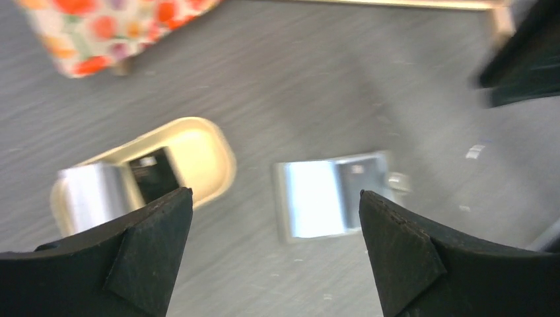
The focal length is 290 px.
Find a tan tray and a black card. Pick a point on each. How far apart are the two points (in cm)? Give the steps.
Tan tray: pixel (201, 154), depth: about 37.1 cm
Black card: pixel (150, 166), depth: about 35.9 cm
Difference across the image: about 6.2 cm
Depth difference = 37.1 - 35.9 = 1.2 cm
Total distance = sqrt(difference across the image^2 + depth difference^2) = sqrt(6.2^2 + 1.2^2) = 6.3 cm
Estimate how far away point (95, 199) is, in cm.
29.1
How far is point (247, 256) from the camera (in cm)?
35.3
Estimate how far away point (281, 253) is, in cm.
35.9
